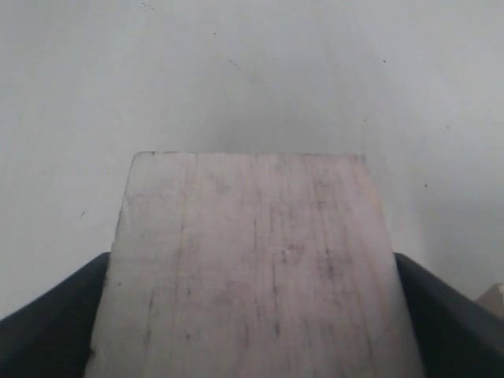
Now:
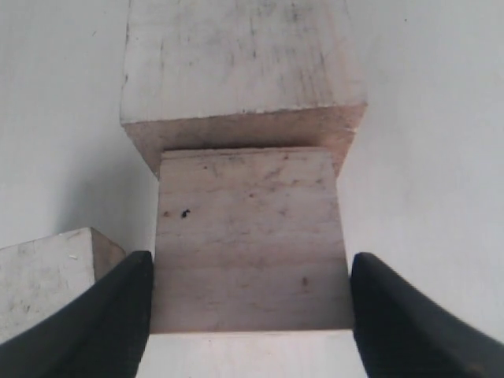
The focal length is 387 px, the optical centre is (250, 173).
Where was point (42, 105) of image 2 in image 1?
hidden
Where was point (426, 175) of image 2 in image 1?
out of view
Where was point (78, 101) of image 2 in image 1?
hidden
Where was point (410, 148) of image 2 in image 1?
hidden
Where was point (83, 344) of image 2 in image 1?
on the gripper
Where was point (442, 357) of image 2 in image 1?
on the gripper
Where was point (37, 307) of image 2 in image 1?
out of view
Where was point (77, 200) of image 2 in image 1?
out of view
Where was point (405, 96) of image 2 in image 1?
hidden
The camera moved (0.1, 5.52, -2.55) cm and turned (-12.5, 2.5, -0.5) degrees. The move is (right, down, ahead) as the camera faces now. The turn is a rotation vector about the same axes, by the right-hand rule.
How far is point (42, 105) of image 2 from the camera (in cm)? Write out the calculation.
In image 1: hidden, so can't triangulate
Depth ≈ 21.9 cm
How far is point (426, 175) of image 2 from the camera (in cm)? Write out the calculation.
In image 1: out of view, so can't triangulate
Depth ≈ 18.8 cm
